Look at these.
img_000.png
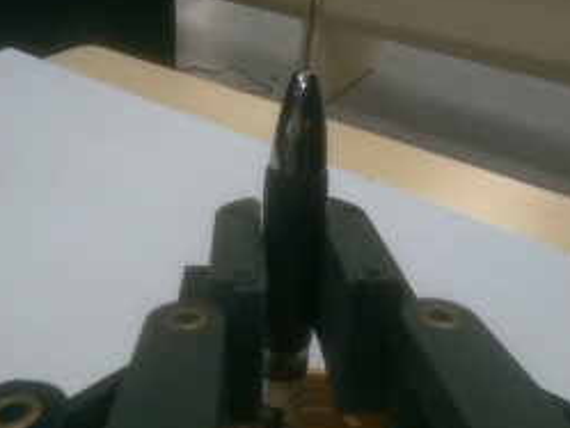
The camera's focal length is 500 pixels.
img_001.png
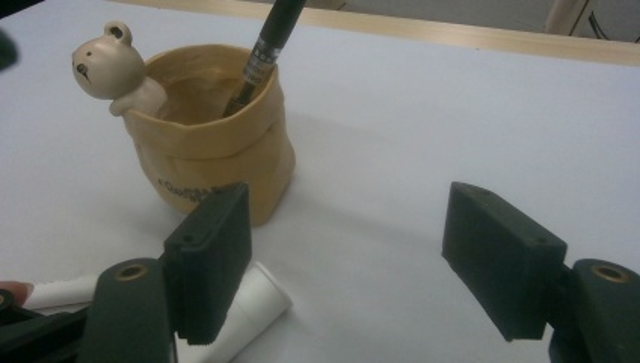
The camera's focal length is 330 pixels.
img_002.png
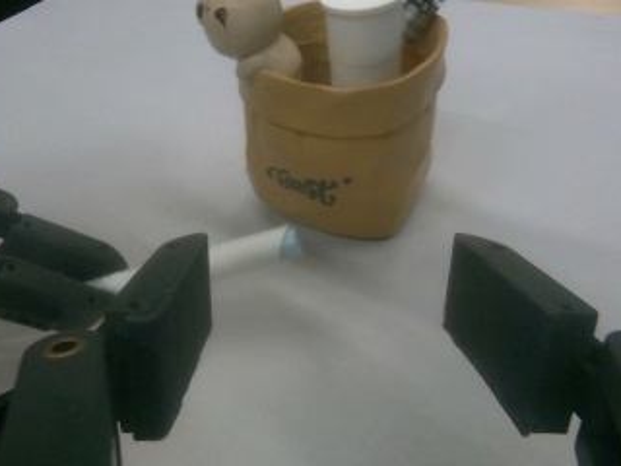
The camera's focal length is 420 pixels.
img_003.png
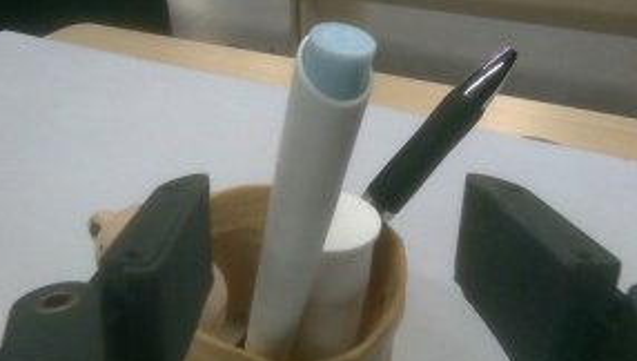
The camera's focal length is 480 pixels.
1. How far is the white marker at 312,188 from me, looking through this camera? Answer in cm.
Roughly 9.0 cm.
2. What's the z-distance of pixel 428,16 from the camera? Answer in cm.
About 243.0 cm from the camera.
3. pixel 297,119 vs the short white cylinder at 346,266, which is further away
The short white cylinder at 346,266, by depth.
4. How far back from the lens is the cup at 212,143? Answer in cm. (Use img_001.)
It's 13.8 cm away.
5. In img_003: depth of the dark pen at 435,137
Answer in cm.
Approximately 13.7 cm.
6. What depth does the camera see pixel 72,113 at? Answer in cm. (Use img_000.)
The camera is 38.6 cm from pixel 72,113.
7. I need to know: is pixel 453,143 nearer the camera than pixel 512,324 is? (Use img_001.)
No.
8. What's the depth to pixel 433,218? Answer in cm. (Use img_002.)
Its depth is about 19.6 cm.
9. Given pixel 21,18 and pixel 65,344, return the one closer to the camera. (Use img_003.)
Pixel 65,344 is closer to the camera.
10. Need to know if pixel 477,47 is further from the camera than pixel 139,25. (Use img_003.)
Yes.
